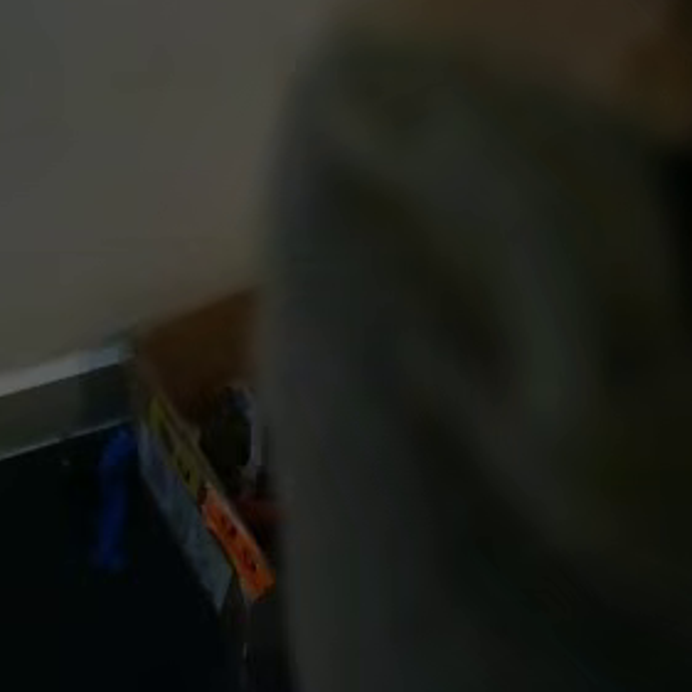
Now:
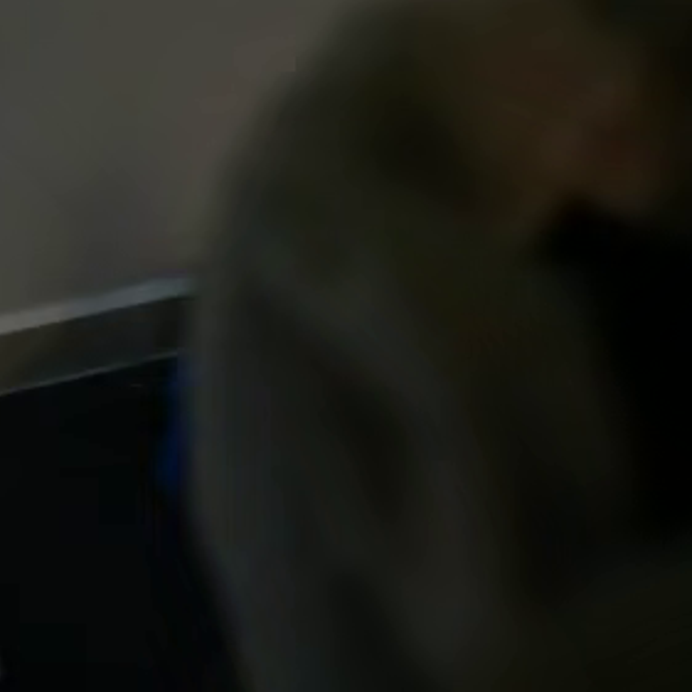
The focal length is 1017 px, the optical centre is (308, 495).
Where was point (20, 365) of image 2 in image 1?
out of view
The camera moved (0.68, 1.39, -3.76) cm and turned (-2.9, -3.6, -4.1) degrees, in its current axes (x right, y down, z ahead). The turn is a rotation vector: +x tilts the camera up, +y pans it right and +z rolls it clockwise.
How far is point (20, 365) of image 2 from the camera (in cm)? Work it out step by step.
In image 1: out of view, so can't triangulate
Estimated depth ≈ 80.2 cm
